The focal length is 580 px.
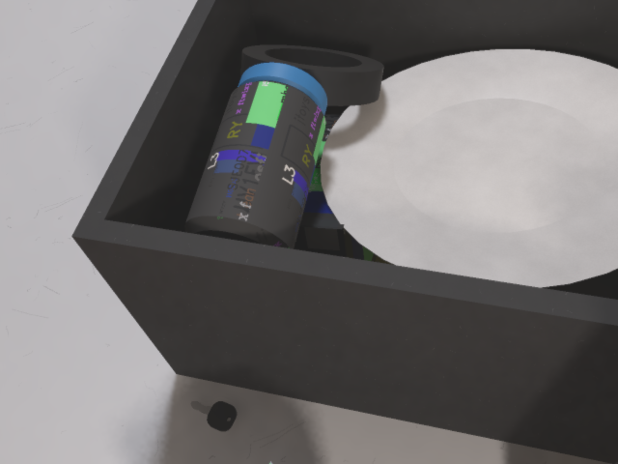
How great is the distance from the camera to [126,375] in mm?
509

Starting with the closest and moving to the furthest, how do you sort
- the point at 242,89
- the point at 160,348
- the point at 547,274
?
the point at 547,274
the point at 242,89
the point at 160,348

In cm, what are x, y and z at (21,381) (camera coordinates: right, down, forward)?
(-25.5, 13.3, 51.3)

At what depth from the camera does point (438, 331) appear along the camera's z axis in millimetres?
318

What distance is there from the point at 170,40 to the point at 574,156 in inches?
21.94

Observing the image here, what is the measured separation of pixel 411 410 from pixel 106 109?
502mm

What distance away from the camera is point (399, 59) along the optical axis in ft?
1.729

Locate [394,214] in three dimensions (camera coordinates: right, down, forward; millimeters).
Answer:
(57, -12, 383)

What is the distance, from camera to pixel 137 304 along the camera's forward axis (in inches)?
15.24

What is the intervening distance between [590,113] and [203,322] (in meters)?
0.312

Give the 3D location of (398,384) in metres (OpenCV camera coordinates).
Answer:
(0.062, 0.106, 0.402)

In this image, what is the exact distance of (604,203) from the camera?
35.9 centimetres

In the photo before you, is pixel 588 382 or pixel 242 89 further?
pixel 242 89

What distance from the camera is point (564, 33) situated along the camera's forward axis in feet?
1.537

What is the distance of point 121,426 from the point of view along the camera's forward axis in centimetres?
48.4

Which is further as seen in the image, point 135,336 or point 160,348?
point 135,336

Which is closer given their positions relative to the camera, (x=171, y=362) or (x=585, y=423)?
(x=585, y=423)

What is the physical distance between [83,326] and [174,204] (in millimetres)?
198

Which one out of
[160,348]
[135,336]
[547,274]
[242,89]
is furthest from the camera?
[135,336]

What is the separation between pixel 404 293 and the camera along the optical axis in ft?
0.956

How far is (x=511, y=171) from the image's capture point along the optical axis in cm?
39.7

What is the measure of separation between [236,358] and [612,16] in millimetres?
390

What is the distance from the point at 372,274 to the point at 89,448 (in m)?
0.320
